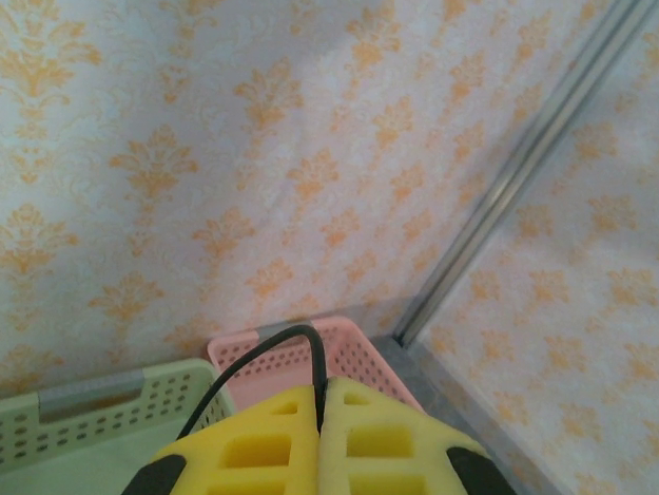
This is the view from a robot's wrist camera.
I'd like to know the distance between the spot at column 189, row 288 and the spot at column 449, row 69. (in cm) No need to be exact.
Estimated: 32 centimeters.

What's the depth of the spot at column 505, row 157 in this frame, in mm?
Approximately 577 millimeters.

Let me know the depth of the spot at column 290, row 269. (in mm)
Approximately 447 millimeters.

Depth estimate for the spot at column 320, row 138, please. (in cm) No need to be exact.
It's about 35 centimeters away.

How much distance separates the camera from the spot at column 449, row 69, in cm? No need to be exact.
Approximately 39 centimeters.

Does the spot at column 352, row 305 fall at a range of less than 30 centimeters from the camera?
nope

